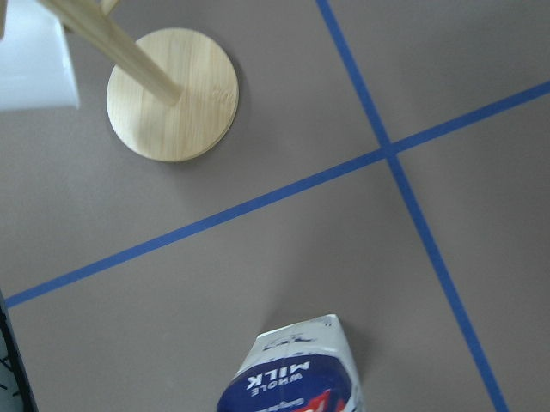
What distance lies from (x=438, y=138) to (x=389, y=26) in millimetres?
113

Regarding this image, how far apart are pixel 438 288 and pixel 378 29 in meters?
0.238

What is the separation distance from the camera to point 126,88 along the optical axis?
0.379 meters

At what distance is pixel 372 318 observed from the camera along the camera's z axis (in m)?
0.349

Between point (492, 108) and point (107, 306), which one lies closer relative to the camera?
point (492, 108)

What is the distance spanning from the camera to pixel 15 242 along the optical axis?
0.401 meters

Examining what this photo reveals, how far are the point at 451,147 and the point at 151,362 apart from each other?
33.5 cm

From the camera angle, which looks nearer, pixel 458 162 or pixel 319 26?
pixel 458 162

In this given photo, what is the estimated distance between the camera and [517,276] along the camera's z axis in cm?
33.5

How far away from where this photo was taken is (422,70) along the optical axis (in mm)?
357

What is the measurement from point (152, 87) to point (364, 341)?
0.281 m

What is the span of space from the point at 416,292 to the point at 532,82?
0.679 ft

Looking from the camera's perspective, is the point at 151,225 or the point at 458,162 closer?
the point at 458,162

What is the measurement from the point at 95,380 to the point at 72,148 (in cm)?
22.8

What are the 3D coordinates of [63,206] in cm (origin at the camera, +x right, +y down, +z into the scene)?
(-21.0, -0.2, 39.6)

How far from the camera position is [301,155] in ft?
1.204

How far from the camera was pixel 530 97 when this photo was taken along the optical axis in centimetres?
34.3

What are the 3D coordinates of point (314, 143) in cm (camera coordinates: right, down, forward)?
(3.6, -5.9, 36.6)

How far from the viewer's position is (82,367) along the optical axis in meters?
0.382

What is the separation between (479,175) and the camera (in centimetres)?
34.4

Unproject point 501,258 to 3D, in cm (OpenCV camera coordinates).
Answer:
(19.1, 4.3, 33.7)
